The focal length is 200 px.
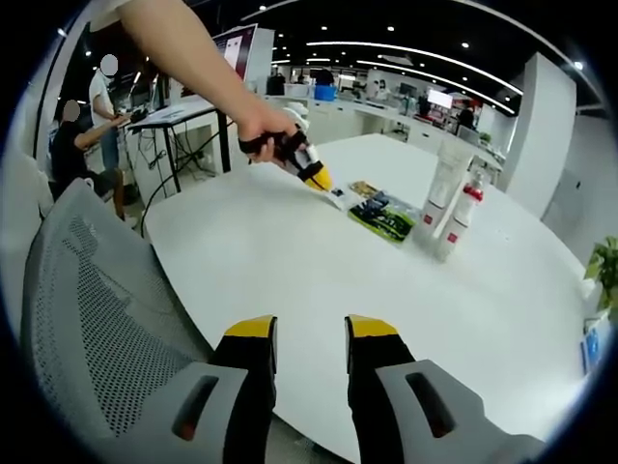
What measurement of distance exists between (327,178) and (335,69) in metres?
5.971

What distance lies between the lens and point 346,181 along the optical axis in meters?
0.492

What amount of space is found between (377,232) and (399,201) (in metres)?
0.148

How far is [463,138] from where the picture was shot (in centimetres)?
267.2

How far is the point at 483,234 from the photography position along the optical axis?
15.17 inches

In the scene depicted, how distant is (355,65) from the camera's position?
4332mm

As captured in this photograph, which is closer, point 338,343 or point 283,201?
point 338,343

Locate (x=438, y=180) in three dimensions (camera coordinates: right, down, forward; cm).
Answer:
(20.8, -7.9, 27.9)

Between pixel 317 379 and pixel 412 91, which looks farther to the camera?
pixel 412 91

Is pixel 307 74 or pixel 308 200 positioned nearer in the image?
pixel 308 200

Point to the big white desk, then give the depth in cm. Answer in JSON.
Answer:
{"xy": [290, 280], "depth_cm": 25.8}

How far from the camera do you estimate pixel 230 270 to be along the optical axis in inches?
10.21

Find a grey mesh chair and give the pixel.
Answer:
(87, 319)

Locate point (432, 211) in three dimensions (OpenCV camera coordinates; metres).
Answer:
(0.200, -0.029, 0.295)

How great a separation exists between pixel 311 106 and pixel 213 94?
9.465 ft

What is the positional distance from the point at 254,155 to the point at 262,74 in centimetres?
448.5

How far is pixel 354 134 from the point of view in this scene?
2.703m

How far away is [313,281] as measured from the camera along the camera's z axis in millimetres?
260

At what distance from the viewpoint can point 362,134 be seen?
285.4cm
